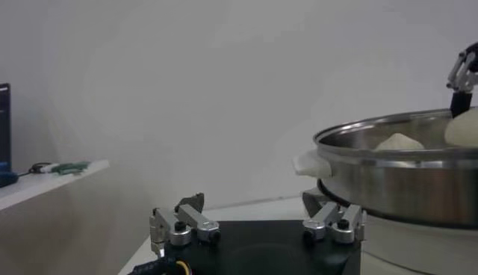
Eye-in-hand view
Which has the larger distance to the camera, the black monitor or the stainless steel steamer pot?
The black monitor
